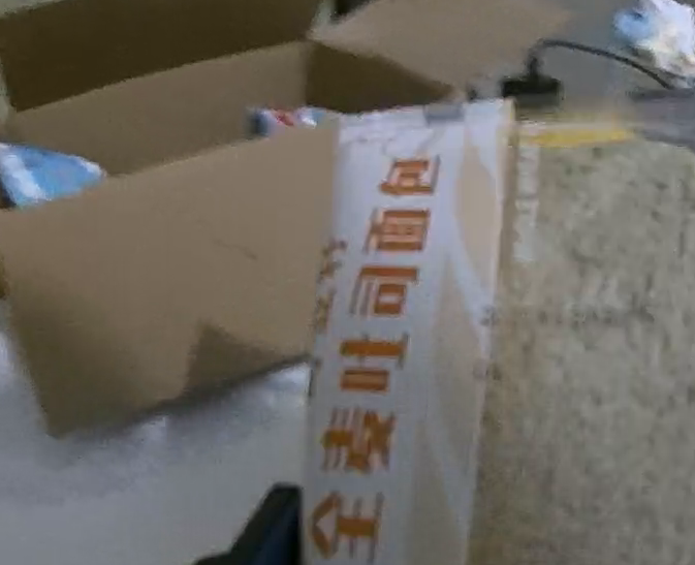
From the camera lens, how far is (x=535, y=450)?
88mm

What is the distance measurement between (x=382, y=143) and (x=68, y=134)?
0.443 m

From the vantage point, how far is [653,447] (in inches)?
3.18

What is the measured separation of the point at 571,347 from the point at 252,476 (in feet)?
0.806

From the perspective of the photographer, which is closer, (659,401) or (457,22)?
(659,401)

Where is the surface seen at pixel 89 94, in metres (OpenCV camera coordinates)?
(-0.218, -0.152, 0.472)

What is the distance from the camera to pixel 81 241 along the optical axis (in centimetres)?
28.2

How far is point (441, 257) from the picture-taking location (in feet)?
0.342

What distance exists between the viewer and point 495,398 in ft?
0.305

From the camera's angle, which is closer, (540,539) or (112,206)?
(540,539)

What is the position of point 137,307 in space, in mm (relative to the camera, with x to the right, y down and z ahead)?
(-104, 10, 297)

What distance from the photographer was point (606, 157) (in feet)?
0.328

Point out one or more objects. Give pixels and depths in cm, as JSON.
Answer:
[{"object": "sliced-bread bag", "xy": [529, 379], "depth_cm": 9.2}]

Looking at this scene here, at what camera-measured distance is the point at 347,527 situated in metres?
0.095

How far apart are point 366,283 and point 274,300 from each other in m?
0.221

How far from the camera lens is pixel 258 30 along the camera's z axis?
19.49 inches

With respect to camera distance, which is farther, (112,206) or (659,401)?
(112,206)

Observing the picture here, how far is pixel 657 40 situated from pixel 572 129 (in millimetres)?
487
